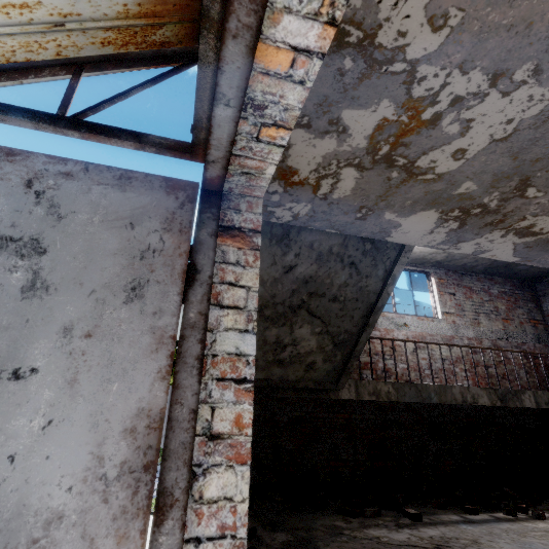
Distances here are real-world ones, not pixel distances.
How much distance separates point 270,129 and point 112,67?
1335 millimetres

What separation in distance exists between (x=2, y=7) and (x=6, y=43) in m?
0.17

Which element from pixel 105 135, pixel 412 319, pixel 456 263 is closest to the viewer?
pixel 105 135

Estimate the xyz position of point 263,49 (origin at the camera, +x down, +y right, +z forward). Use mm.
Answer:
(-653, -32, 918)

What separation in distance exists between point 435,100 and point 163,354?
2323mm

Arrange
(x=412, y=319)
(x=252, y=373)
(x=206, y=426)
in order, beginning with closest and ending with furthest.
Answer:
(x=206, y=426) → (x=252, y=373) → (x=412, y=319)

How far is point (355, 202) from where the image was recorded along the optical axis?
10.9 ft

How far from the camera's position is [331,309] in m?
4.67

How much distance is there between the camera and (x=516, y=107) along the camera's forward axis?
224cm

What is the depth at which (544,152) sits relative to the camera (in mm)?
2631

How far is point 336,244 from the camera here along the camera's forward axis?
4091 mm

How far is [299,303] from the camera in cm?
453

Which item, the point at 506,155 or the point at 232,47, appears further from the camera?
the point at 506,155

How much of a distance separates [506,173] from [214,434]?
3.15 m

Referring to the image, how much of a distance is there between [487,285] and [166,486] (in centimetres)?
1090

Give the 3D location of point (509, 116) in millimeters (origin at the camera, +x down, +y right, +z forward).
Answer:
(-1126, 1666, 2310)

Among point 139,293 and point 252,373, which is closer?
point 139,293

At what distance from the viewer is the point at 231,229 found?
4.88ft

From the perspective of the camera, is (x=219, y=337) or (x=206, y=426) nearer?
(x=206, y=426)

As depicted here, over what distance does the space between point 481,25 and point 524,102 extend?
74 cm

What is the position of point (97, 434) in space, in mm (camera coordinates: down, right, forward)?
(487, -545, 1027)

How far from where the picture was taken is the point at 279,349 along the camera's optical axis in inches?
195

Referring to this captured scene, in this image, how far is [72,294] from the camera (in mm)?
1142
